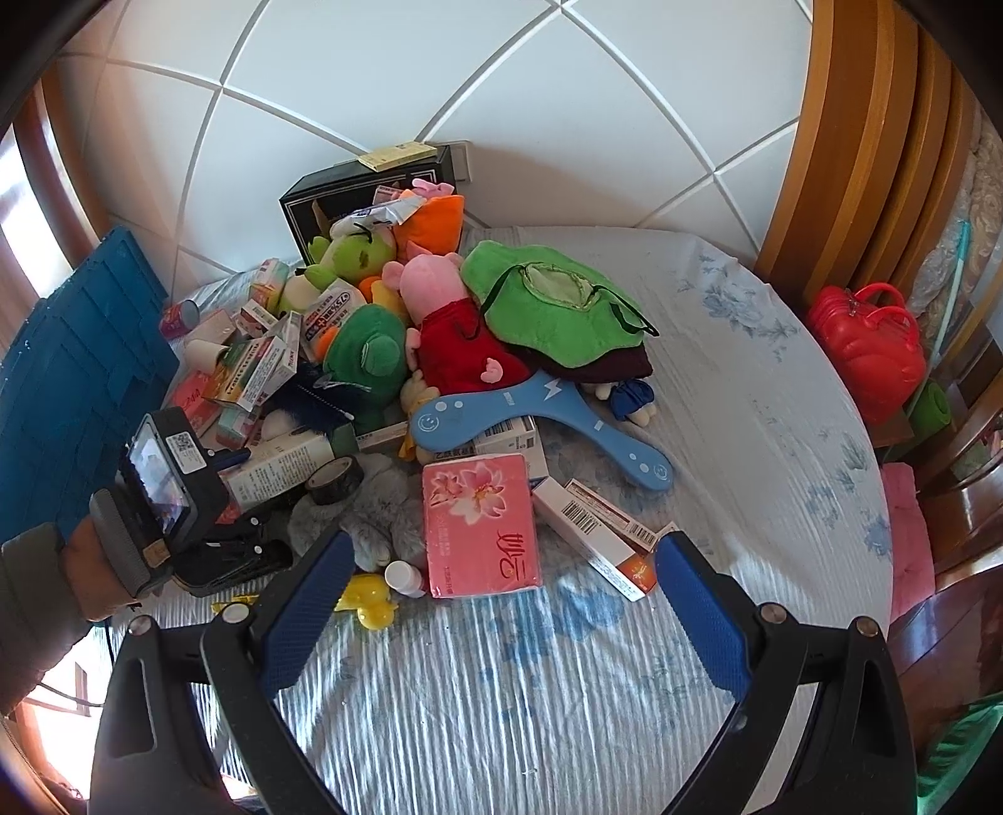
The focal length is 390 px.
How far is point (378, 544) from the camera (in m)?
0.303
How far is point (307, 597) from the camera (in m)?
0.082
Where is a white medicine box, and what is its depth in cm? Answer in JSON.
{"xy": [282, 467], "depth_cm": 31.7}
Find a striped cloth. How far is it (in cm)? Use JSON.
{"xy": [501, 701], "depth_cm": 27.1}
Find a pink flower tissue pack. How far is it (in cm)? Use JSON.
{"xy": [479, 523], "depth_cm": 30.4}
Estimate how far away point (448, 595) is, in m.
0.287
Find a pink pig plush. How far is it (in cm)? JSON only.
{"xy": [452, 326], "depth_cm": 38.0}
